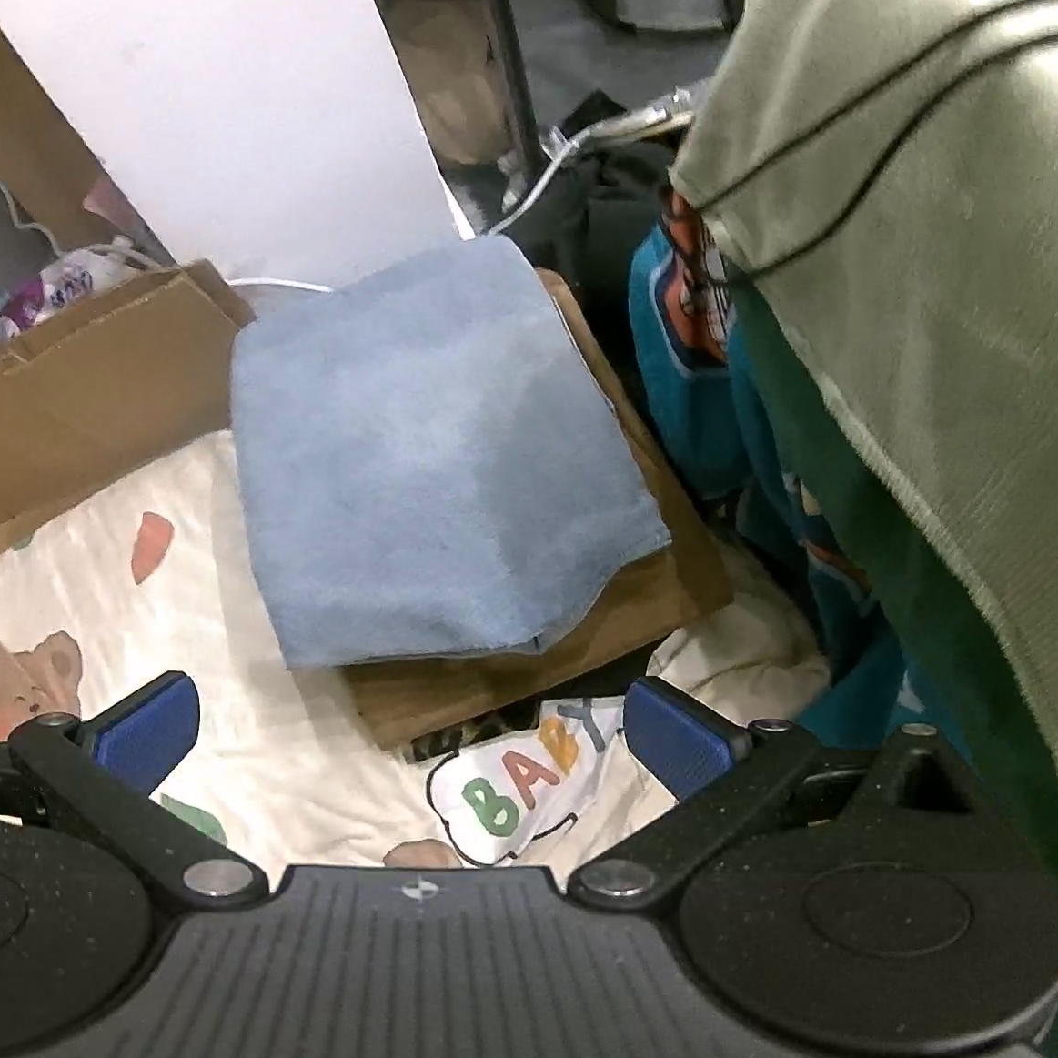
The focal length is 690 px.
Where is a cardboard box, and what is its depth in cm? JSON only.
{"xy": [114, 382], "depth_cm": 59.4}
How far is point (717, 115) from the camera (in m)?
0.246
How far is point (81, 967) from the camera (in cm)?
4.2
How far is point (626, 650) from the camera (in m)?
0.442
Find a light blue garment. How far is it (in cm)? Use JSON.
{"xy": [448, 493], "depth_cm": 43.6}
